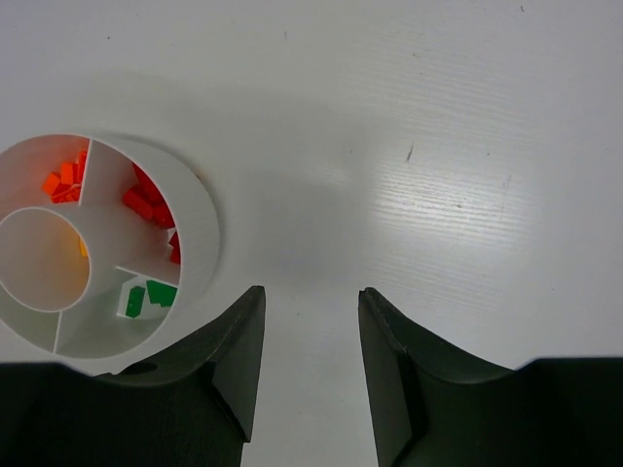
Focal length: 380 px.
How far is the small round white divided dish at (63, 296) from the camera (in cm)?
24.8
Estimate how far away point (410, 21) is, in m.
0.284
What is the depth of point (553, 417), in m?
0.034
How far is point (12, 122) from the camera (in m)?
0.325
